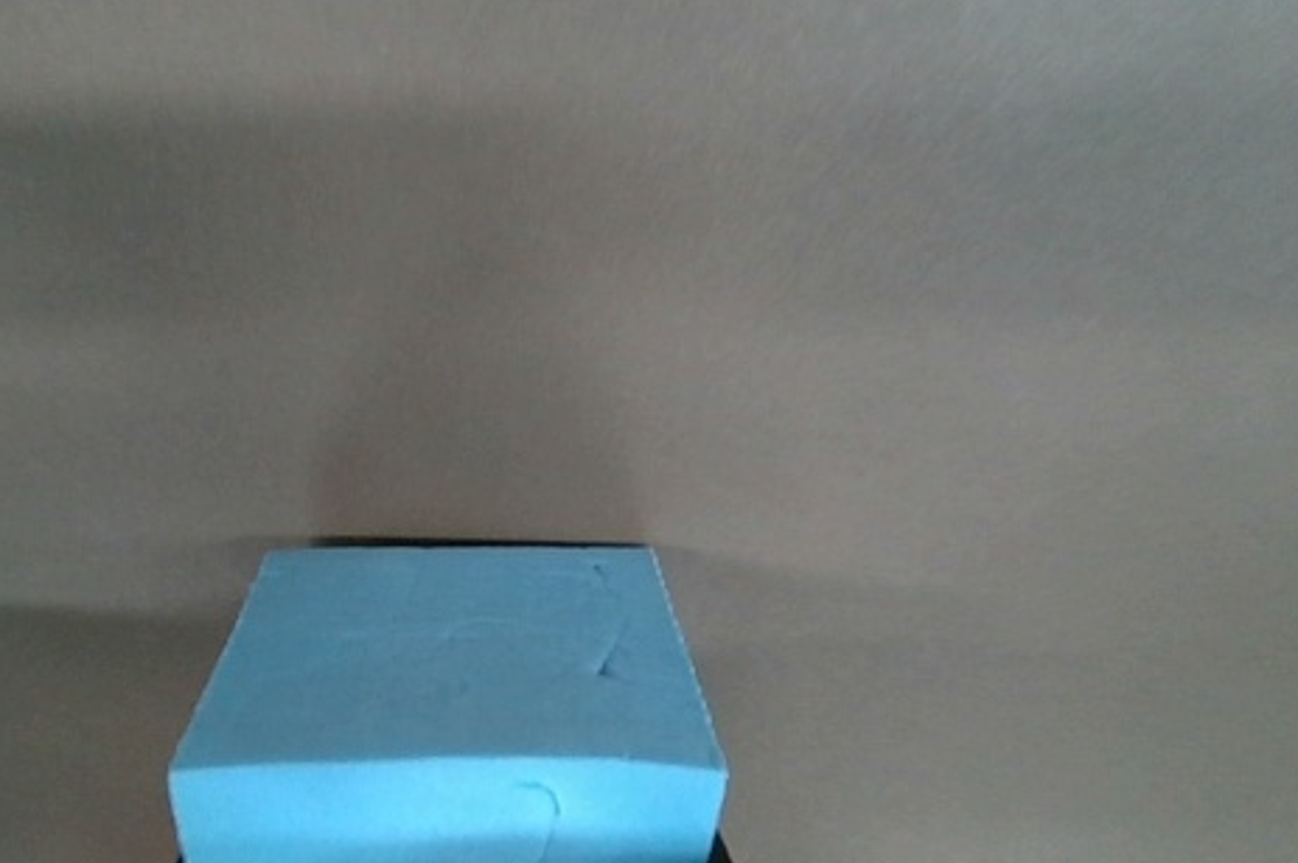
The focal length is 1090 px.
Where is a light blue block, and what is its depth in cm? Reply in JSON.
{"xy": [449, 769], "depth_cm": 11.6}
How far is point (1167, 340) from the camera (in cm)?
15.8
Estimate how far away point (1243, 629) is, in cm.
17.3
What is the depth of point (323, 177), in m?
0.156
